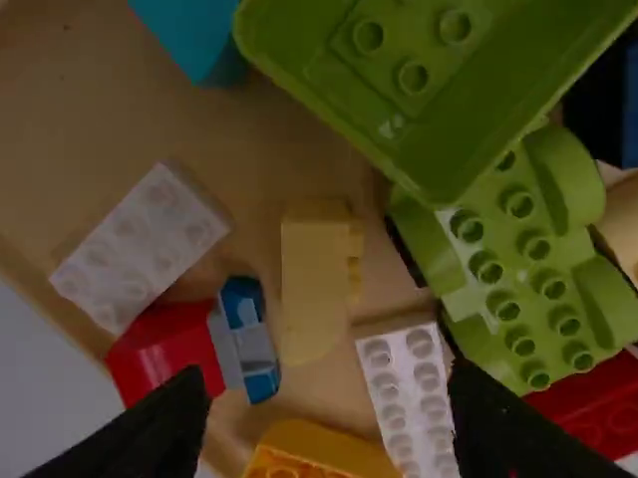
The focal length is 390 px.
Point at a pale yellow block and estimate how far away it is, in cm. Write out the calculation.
Pixel: (313, 285)
Endpoints: (321, 358), (322, 199)
Apparent size = √((322 − 321)² + (358 − 199)²) = 159 px
Physical size ≈ 5.2 cm
Depth = focal length × physical size / apparent size = 390 × 5.2 / 159 = 12.8 cm
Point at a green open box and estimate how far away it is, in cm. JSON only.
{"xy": [410, 91], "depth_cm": 10.8}
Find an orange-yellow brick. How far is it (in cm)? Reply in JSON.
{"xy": [299, 460], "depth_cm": 15.4}
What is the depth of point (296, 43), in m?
0.10
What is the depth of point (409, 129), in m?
0.11
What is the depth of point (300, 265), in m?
0.12
